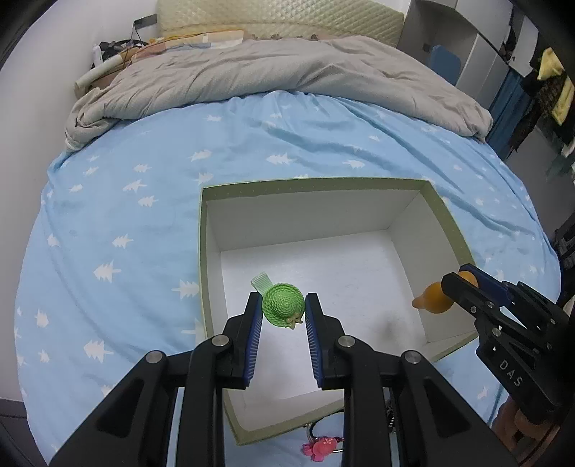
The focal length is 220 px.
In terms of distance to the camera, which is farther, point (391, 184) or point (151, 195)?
point (151, 195)

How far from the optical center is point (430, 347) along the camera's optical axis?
7.48 inches

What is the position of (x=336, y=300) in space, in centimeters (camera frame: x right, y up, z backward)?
(6.1, -6.7, -24.2)

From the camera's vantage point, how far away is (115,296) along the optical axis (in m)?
0.21

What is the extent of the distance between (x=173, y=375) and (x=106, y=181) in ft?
1.30

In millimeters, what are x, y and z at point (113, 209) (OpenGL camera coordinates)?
(-263, 50, -270)

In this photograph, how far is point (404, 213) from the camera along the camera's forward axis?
25.6 cm

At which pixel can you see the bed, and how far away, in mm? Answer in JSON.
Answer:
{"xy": [119, 201], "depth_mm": 278}

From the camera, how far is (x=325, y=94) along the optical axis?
0.50 metres

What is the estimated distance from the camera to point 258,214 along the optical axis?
20.5 centimetres

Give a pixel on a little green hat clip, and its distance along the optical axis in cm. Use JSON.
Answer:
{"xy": [284, 304], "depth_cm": 11.5}

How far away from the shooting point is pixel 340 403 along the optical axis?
99 mm

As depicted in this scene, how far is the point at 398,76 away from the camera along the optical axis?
0.66m

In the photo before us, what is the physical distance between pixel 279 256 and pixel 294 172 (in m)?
0.15

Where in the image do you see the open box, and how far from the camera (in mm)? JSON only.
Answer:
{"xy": [445, 216], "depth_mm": 193}

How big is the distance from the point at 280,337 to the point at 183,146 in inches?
13.77

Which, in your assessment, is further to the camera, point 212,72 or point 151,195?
point 212,72

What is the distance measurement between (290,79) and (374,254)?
1.559 ft

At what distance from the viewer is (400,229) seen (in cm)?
27.0

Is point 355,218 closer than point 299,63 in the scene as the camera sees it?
Yes
